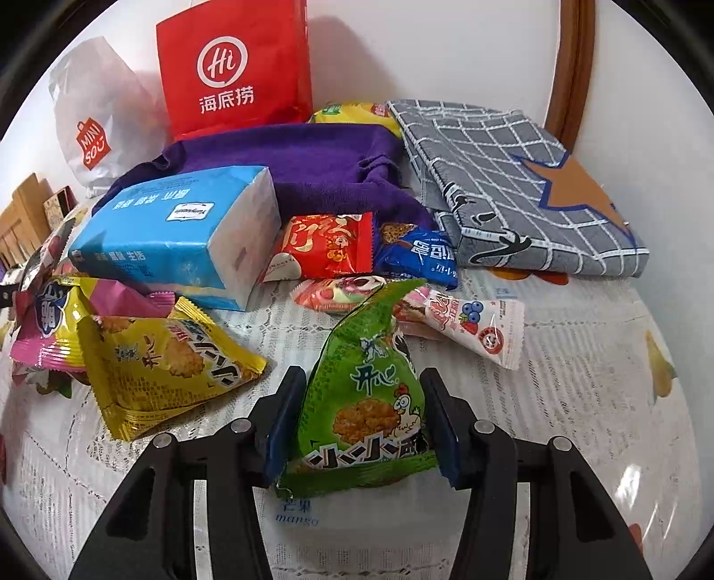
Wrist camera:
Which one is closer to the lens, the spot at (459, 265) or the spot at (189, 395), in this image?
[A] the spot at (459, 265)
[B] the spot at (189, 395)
[B]
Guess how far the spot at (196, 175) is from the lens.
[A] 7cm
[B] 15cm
[B]
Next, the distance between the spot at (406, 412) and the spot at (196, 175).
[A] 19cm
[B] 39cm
[A]
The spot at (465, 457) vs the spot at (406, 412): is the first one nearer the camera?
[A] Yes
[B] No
[A]
